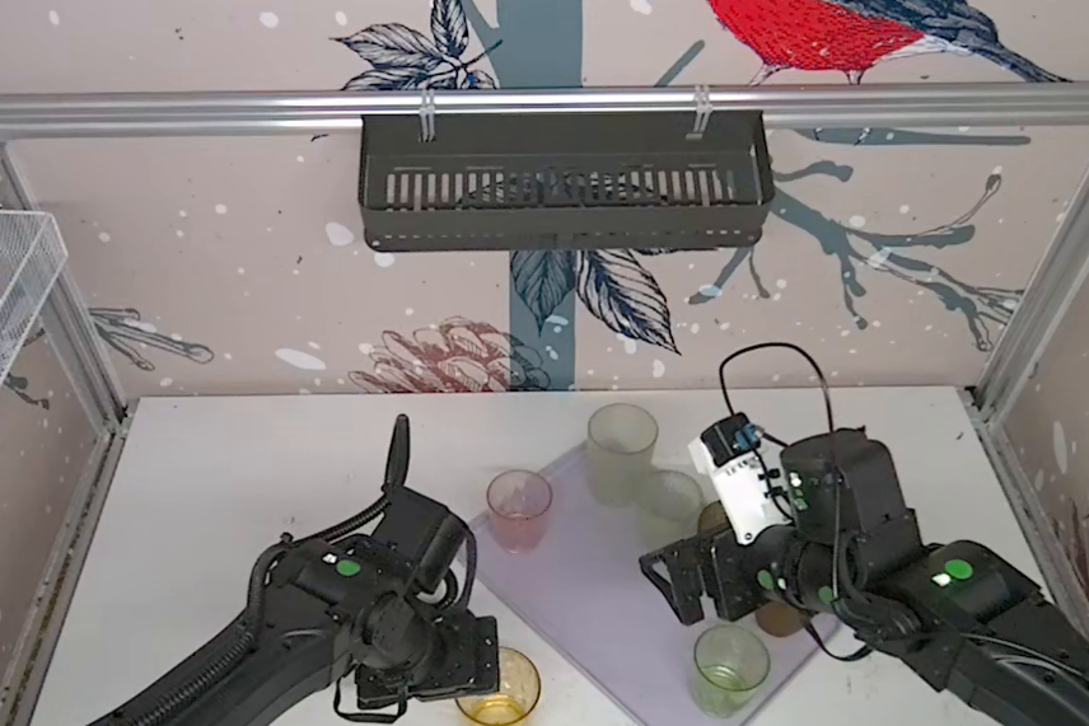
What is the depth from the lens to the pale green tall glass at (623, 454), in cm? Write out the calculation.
Edges: (623, 401), (623, 507)
Physical size ≈ 12.8 cm
Size in pixels = 507 - 401 = 106 px
Focal length ≈ 920 px
Depth = focal length · physical size / size in pixels = 920 · 12.8 / 106 = 111.1 cm
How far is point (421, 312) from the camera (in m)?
1.172
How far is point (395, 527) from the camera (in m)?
0.676
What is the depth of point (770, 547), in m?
0.674
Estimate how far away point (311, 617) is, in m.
0.569
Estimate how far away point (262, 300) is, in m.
1.147
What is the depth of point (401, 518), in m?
0.678
